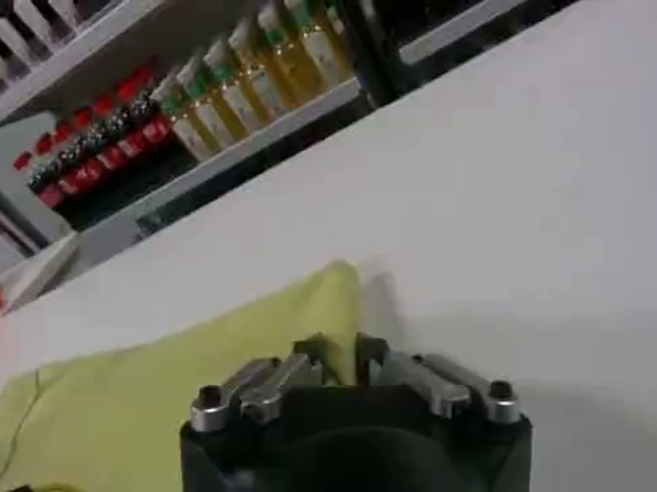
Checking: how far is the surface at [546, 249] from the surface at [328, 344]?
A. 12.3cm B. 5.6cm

A

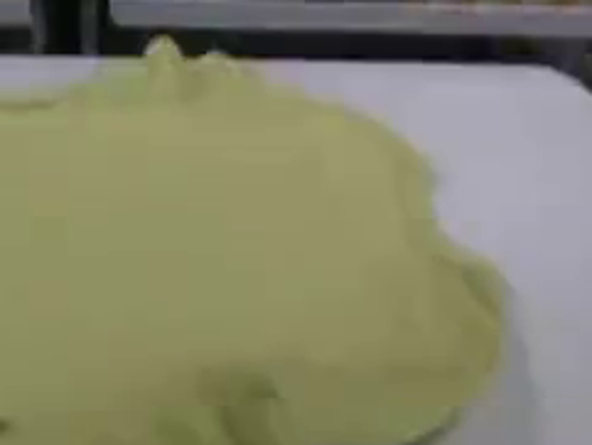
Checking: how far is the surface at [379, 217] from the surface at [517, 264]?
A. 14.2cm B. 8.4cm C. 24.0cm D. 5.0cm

B

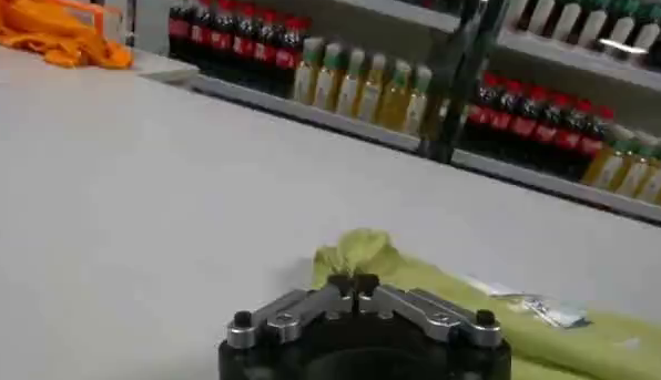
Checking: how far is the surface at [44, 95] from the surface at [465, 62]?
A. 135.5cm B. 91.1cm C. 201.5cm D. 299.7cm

B

